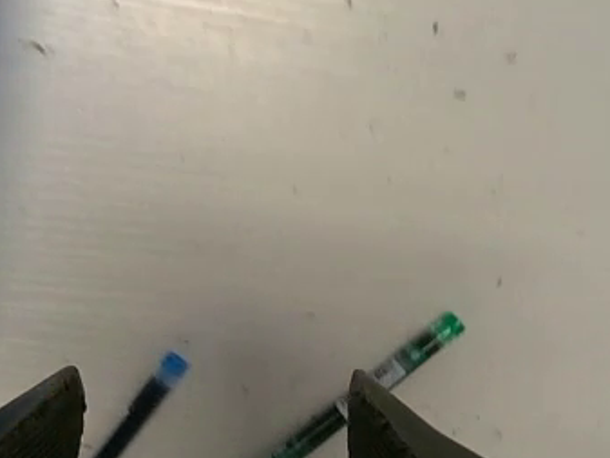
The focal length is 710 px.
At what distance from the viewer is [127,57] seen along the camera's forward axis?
253mm

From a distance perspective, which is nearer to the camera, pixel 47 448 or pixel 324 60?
pixel 47 448

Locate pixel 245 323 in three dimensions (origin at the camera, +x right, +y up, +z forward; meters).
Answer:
(-0.024, -0.037, 0.275)

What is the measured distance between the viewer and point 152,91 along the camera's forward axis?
25.6cm

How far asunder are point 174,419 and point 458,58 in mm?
175

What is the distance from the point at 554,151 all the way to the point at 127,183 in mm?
161

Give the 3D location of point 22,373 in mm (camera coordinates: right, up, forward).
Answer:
(-111, -56, 266)

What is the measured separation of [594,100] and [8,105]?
21.5 centimetres

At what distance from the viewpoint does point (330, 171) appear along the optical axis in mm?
270

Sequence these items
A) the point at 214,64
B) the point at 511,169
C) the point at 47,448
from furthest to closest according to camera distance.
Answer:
the point at 511,169 > the point at 214,64 > the point at 47,448

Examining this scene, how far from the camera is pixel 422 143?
0.273 meters

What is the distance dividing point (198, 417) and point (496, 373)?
0.123m

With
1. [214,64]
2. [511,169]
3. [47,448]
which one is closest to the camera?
[47,448]

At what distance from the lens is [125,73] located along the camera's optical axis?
25.3 centimetres

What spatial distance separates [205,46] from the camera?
0.256 metres

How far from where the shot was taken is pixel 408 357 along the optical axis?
28.0 cm

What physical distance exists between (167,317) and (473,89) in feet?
0.467

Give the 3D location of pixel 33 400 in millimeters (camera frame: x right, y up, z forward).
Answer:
(-48, -30, 120)

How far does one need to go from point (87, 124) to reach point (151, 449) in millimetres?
131

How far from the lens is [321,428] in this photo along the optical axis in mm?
281

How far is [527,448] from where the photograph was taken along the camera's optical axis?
301mm

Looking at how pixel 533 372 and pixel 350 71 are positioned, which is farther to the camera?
pixel 533 372

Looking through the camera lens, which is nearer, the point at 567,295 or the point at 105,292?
the point at 105,292
